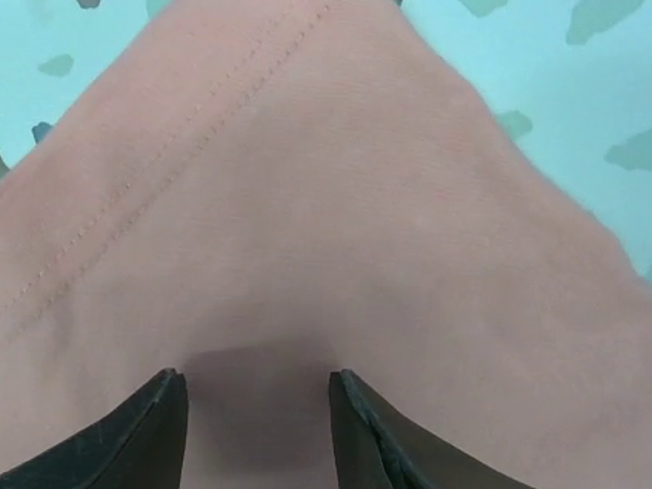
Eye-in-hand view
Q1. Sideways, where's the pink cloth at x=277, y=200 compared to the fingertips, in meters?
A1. 0.005 meters right

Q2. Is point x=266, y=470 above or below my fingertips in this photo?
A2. below

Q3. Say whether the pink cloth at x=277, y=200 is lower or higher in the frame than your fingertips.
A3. higher

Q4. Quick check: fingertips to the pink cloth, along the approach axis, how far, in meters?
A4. 0.035 meters

